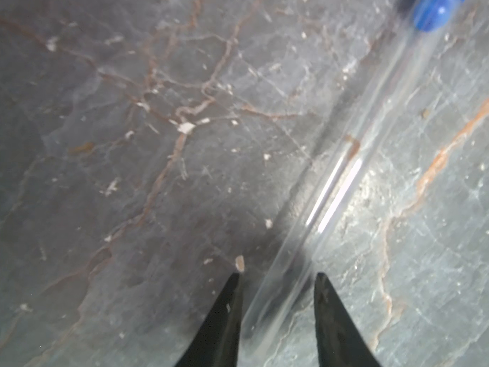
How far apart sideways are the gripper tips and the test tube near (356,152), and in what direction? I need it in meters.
0.033m right.

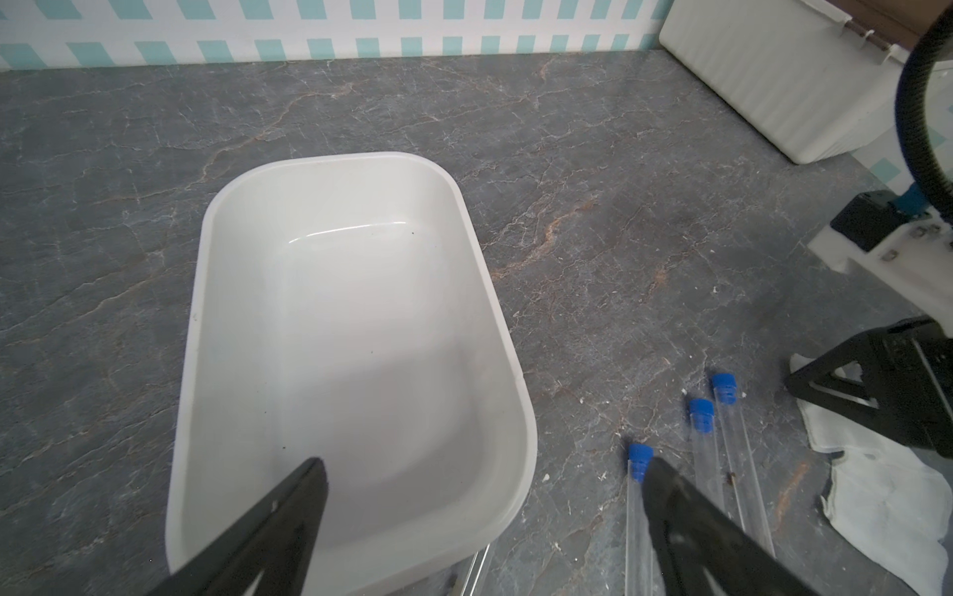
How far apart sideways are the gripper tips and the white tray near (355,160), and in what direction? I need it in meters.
0.091m left.

